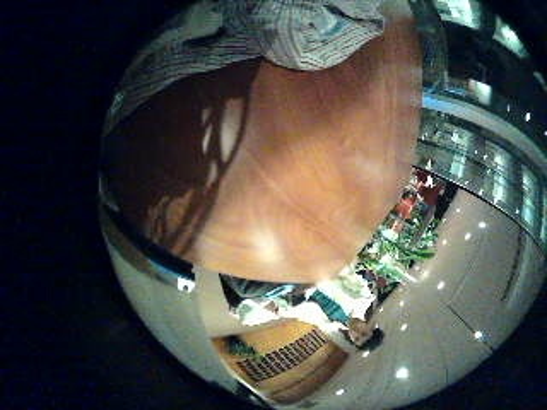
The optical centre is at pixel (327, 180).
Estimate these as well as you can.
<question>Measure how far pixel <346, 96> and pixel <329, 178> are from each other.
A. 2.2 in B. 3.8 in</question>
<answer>B.</answer>
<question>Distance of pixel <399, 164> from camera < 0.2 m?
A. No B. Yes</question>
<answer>A.</answer>
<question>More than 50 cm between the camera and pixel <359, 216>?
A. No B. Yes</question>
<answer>A.</answer>
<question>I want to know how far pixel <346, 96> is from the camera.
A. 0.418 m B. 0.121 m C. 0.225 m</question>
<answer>B.</answer>
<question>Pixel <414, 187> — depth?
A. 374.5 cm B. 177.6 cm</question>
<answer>A.</answer>
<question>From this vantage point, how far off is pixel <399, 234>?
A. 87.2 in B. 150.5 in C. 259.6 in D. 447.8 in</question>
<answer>B.</answer>
